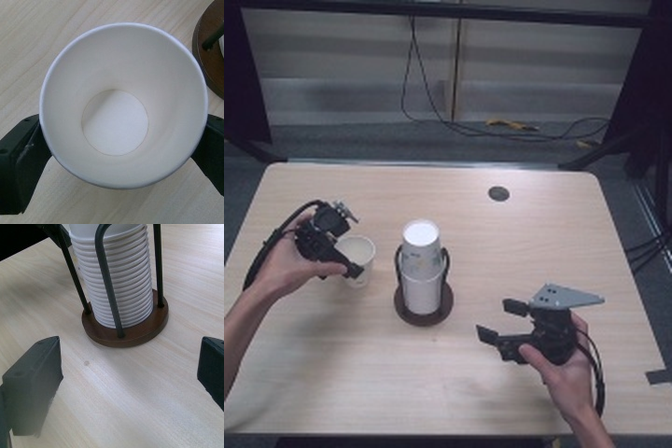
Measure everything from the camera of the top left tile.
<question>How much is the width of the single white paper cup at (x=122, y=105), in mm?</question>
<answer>64</answer>
